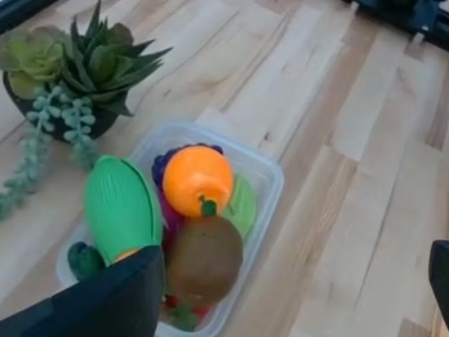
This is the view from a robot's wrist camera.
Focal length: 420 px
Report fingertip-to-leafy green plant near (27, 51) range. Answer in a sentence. The Euclidean distance from the gripper fingertips to the leafy green plant near (27, 51) is 13.0 inches.
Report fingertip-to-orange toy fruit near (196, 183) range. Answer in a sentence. The Euclidean distance from the gripper fingertips to the orange toy fruit near (196, 183) is 7.7 inches.
